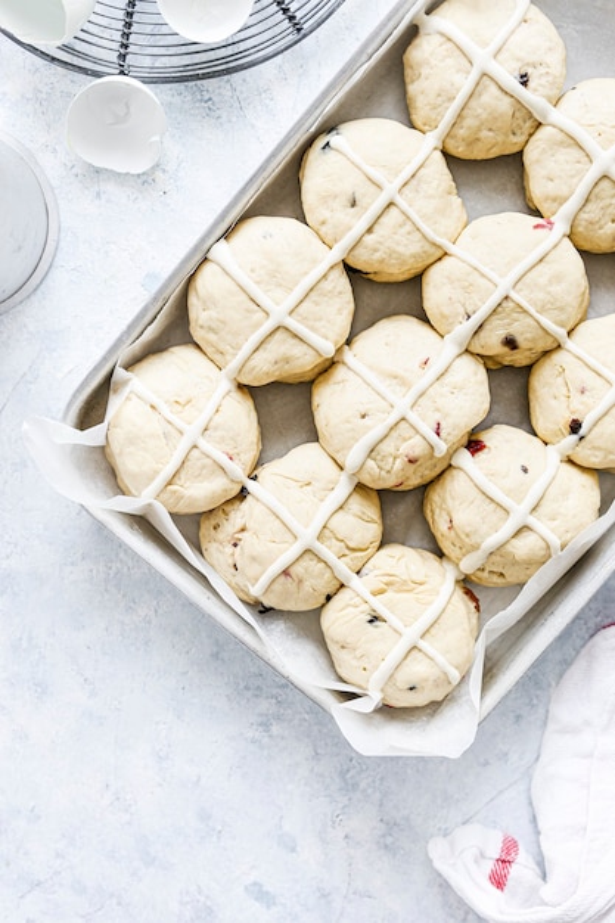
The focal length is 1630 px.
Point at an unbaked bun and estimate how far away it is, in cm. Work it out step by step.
Pixel: (275, 541)
Edges: (219, 572), (375, 491)
Apparent size = √((375 − 219)² + (572 − 491)²) = 176 px
True size ≈ 7.5 cm
Depth = focal length × true size ÷ apparent size = 1630 × 7.5 ÷ 176 = 69.5 cm
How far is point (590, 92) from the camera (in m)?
0.698
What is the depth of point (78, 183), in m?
0.740
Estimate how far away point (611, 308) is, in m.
0.721
